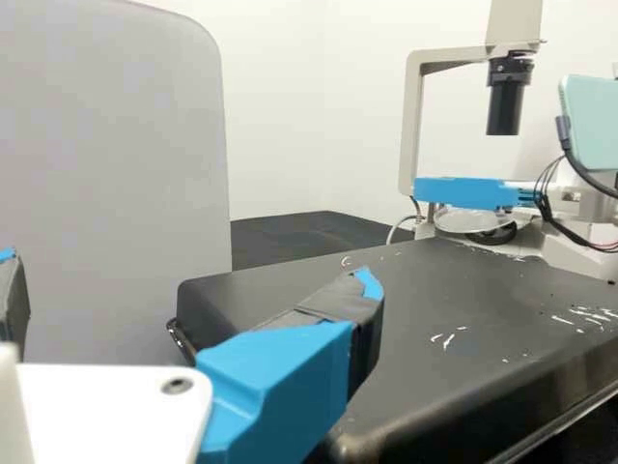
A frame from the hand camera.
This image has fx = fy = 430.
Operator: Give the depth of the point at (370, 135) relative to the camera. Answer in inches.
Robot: About 51.4 inches.
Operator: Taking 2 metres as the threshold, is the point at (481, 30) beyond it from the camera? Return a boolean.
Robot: False
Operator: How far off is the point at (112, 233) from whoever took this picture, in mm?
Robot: About 375 millimetres.
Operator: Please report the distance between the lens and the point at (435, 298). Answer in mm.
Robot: About 355 millimetres.
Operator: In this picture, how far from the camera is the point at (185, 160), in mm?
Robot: About 404 millimetres.
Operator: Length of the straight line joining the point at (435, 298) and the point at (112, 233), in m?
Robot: About 0.279 metres.
